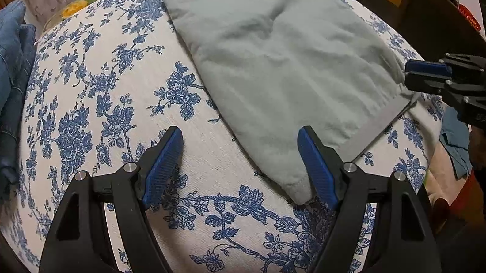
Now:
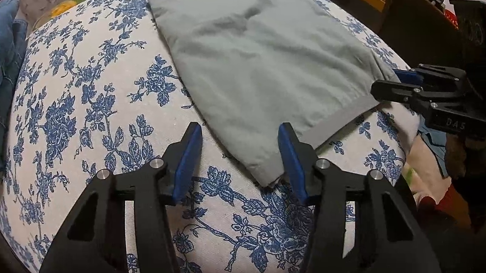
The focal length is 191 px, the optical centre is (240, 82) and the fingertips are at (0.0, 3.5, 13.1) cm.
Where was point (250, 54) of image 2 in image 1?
[279, 60]
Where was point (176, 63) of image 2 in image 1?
[200, 71]
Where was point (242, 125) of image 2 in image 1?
[274, 140]
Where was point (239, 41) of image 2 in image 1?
[266, 45]
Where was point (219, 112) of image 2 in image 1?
[249, 127]
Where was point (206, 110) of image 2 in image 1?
[236, 125]
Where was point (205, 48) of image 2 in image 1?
[231, 54]
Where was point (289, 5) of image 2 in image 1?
[312, 3]
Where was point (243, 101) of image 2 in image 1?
[275, 113]
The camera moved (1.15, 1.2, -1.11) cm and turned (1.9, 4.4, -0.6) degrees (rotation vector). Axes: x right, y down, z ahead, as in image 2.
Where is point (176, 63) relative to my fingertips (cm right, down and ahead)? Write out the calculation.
Match in image 1: (200, 71)
Lens distortion: small
With the camera's turn undone = (200, 71) rotated by (-1.9, -4.4, 0.6) degrees = (185, 77)
Disparity in y = 77 − 63 = 14 px
Pixels from centre = 77 − 82 = -5 px
Depth = (focal length × move down − pixels from centre × move ahead) / disparity = (191 × 1.2 − (-5) × (-1.11)) / 14 = (229.2 − 5.55) / 14 = 223.65 / 14 = 16.0 cm
Right of the camera ≈ -5.5 cm
Down from the camera ≈ -1.6 cm
Offset = (right, down, depth) − fingertips = (-5.5, -1.6, 16.0) − (0.0, 3.5, 13.1) = (-5.5, -5.1, 2.9) cm
Between the fingers? no
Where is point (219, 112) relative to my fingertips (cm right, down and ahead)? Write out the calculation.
Match in image 1: (249, 127)
Lens distortion: small
With the camera's turn undone = (249, 127) rotated by (-1.9, -4.4, 0.6) degrees = (234, 134)
Disparity in y = 134 − 112 = 22 px
Pixels from centre = 134 − 82 = 52 px
Depth = (focal length × move down − pixels from centre × move ahead) / disparity = (191 × 1.2 − 52 × (-1.11)) / 22 = (229.2 − (-57.72)) / 22 = 286.92 / 22 = 13.0 cm
Right of the camera = (x − centre x) × depth / focal length = (219 − 240) × 13.0 / 191 = -1.4 cm
Down from the camera = (y − centre y) × depth / focal length = (112 − 82) × 13.0 / 191 = 2.0 cm
Offset = (right, down, depth) − fingertips = (-1.4, 2.0, 13.0) − (0.0, 3.5, 13.1) = (-1.4, -1.5, -0.1) cm
Between the fingers? maybe
